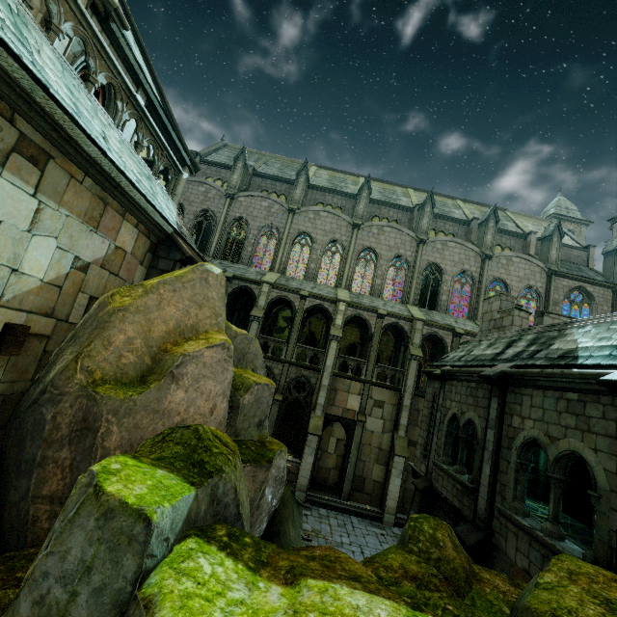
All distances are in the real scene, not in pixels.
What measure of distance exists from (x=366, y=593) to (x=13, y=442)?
4698 millimetres

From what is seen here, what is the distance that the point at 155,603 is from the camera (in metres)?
2.04

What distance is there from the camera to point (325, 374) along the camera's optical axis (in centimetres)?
2223

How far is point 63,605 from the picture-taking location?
213 cm

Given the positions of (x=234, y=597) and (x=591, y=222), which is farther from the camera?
(x=591, y=222)

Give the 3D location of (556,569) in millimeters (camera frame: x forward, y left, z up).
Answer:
(4430, -3565, -3744)

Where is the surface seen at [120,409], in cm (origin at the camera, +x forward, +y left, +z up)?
(413, 252, -135)

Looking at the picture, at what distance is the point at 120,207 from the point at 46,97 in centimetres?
261

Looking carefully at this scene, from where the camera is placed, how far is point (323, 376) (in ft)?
72.8

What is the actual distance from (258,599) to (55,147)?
6608mm

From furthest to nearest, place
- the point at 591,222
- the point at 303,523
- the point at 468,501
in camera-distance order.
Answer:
the point at 591,222, the point at 303,523, the point at 468,501

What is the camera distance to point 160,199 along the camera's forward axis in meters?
8.84

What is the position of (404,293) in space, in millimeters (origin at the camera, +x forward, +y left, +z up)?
(27281, -8483, 1321)

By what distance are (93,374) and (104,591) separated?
2891 mm

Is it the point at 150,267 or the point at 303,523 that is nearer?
the point at 150,267

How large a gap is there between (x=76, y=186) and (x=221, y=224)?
22.9 meters

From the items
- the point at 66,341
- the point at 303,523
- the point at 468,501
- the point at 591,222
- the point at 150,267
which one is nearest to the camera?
the point at 66,341

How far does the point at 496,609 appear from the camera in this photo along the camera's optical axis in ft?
13.8

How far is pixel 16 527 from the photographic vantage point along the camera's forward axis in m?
3.60

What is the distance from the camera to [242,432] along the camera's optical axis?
254 inches

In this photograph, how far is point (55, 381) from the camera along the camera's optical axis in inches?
162

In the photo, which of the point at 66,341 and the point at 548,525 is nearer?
the point at 66,341

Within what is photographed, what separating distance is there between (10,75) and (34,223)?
200 cm
